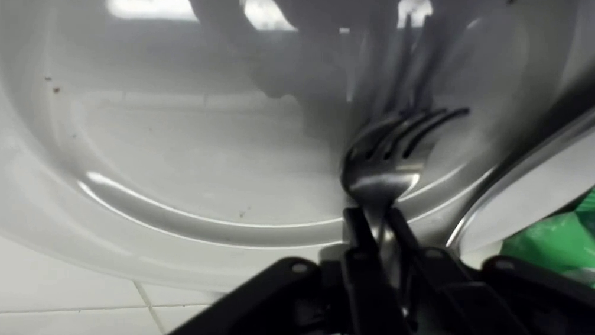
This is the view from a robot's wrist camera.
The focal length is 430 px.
Camera-wise, the spot at pixel column 551, row 57 or the spot at pixel column 184, row 170, which is closer?
spot at pixel column 551, row 57
Camera-wise, the spot at pixel column 361, row 173 or the spot at pixel column 89, row 111, which is closer?
spot at pixel column 89, row 111
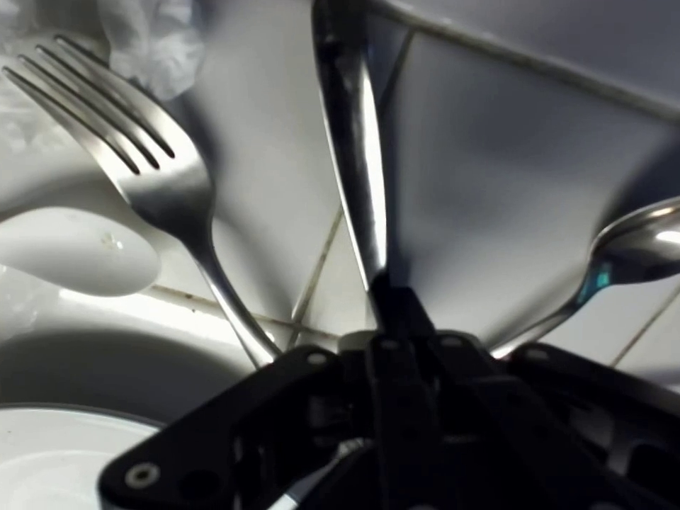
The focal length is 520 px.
Camera-wise, the spot at pixel column 270, row 45 or the spot at pixel column 207, row 317, which is closer?
spot at pixel column 270, row 45
